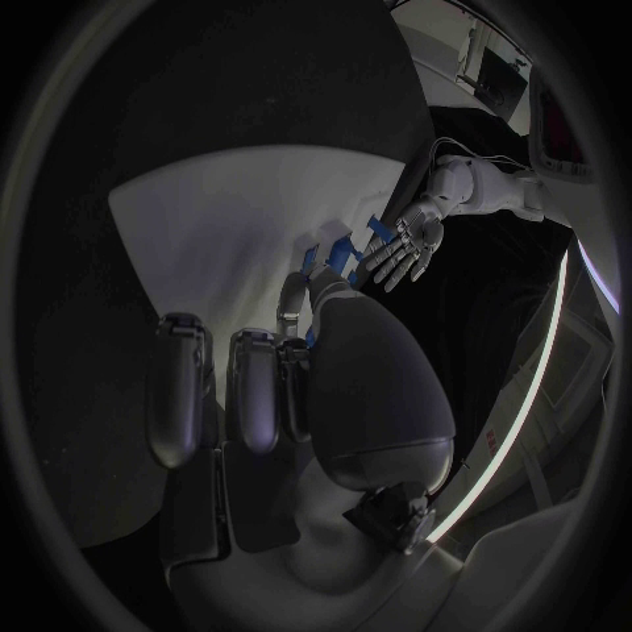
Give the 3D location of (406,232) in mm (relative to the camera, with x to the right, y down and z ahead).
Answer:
(203, -142, 334)

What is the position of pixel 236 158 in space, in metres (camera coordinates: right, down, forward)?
(-0.034, -0.056, 0.063)

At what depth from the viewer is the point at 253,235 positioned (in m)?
0.108

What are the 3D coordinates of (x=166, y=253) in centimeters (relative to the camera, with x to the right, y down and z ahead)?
(-6.7, -2.3, 6.3)

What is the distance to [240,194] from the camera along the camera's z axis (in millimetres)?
79

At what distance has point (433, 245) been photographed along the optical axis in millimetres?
295

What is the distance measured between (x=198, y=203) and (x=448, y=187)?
41.7 cm

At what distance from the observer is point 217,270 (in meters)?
0.101

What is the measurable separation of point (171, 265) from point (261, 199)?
5.8 centimetres

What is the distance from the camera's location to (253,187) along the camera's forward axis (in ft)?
0.272

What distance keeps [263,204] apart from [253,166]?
0.082 feet

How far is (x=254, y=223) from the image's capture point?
0.334ft

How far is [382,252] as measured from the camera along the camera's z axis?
0.360 m

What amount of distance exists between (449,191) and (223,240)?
0.407 metres

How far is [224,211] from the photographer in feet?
0.256

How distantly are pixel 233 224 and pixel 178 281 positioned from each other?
0.040 m

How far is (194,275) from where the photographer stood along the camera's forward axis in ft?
0.284
